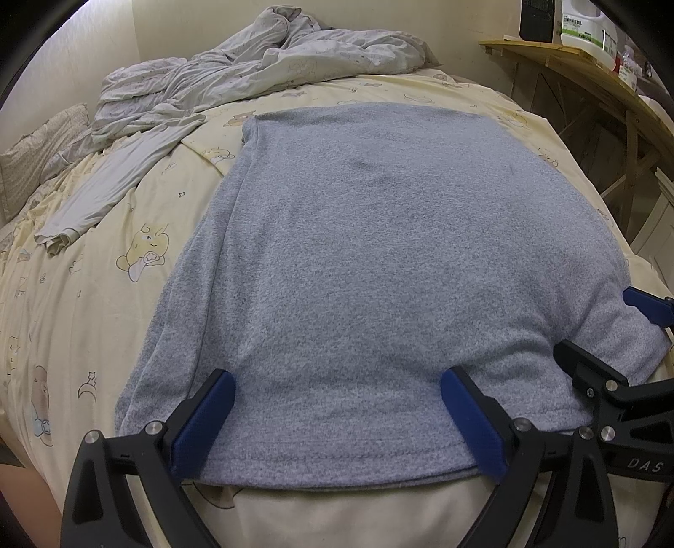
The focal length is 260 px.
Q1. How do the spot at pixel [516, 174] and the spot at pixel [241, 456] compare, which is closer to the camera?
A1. spot at pixel [241, 456]

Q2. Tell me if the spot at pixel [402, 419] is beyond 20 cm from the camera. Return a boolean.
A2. False

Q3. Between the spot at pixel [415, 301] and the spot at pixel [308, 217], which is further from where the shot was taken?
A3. spot at pixel [308, 217]

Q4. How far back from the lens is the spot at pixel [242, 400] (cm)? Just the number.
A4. 9.7

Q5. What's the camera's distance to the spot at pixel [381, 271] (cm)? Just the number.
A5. 12.5

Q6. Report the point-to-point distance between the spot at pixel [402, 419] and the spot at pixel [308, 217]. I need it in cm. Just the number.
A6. 11.9

